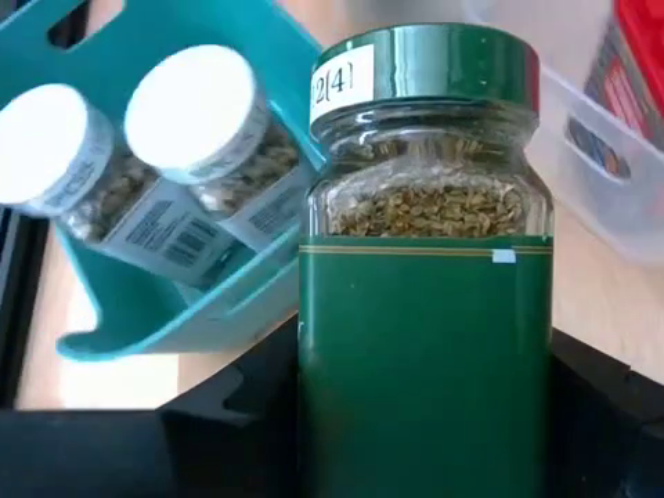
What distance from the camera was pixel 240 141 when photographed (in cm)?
13.8

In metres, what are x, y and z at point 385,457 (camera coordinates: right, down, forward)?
(0.008, 0.032, 0.068)

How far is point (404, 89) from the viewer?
68mm

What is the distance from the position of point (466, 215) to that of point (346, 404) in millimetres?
35

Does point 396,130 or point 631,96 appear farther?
point 631,96

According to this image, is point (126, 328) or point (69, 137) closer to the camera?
point (69, 137)

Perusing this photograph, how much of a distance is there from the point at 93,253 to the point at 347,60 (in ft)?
0.630

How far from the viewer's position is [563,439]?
0.247 ft

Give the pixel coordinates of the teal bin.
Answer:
(119, 307)

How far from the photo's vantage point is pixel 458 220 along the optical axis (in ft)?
0.221

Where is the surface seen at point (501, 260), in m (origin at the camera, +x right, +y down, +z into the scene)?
(0.026, 0.002, 0.067)

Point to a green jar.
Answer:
(426, 263)

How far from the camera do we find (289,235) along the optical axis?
0.496 ft

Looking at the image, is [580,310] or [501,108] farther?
[580,310]

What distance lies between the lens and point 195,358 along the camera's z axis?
23.4 centimetres

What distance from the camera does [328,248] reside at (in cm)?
7.2

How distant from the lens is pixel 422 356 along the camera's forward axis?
0.221 ft

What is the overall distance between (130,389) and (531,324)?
226mm
